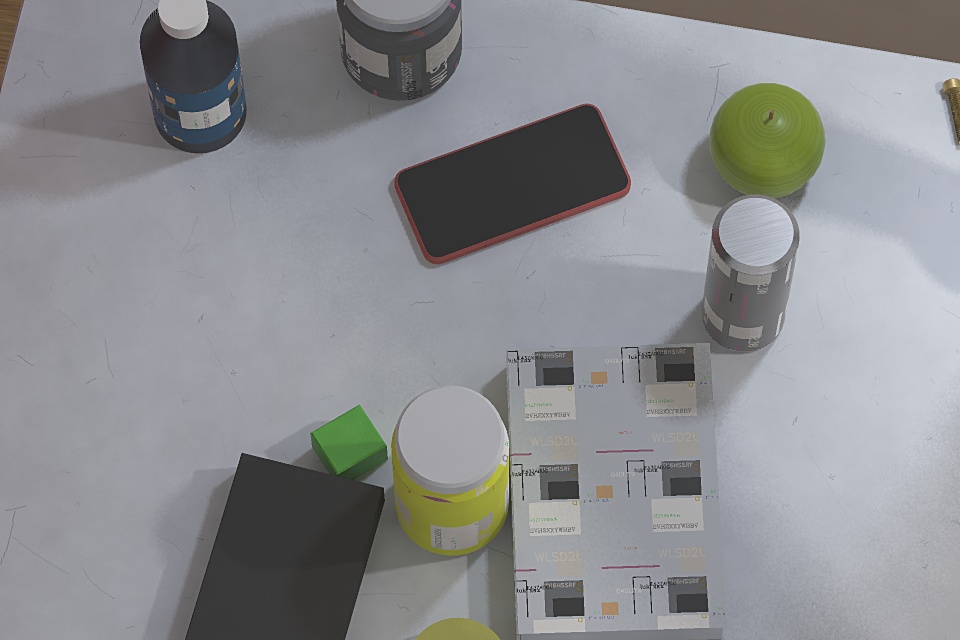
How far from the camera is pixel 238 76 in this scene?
2.401 m

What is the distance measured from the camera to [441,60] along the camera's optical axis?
2.431 meters

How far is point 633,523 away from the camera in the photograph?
7.629 feet

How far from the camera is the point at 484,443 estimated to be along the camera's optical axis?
224.5 cm

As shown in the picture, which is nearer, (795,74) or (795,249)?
(795,249)

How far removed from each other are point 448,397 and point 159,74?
288mm

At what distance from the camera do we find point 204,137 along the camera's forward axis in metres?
2.433

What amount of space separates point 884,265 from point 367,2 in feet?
1.219

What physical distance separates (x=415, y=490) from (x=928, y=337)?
0.367 m

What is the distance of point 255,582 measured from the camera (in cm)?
231.6

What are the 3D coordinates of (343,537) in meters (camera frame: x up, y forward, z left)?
(-0.134, 2.327, 0.084)

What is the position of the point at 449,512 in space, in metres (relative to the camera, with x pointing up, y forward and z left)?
(-0.115, 2.269, 0.018)

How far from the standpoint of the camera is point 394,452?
2.263 metres

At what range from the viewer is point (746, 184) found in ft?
7.875

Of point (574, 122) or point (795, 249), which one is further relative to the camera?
point (574, 122)

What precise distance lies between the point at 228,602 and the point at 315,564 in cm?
5.8
